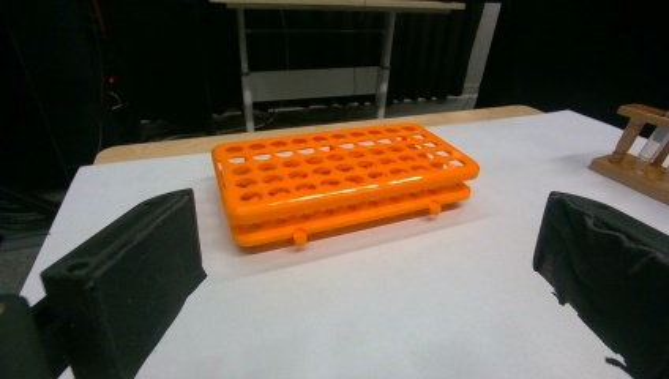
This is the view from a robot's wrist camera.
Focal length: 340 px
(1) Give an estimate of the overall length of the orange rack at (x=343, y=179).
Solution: 239 millimeters
